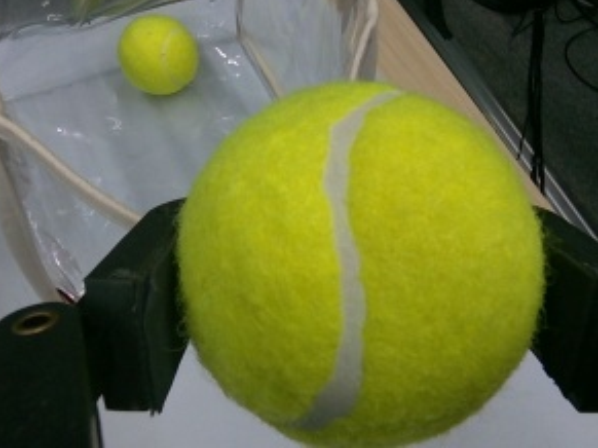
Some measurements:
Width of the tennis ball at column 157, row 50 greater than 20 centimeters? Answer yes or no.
no
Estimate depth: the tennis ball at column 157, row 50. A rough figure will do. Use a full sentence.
The distance between the lens and the tennis ball at column 157, row 50 is 14 inches.
